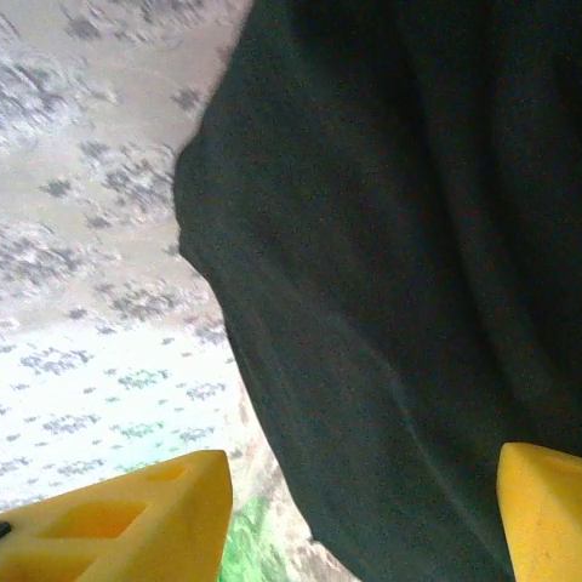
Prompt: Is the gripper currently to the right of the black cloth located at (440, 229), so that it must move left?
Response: no

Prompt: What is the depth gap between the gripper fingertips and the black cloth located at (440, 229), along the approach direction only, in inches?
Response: 0.8 inches

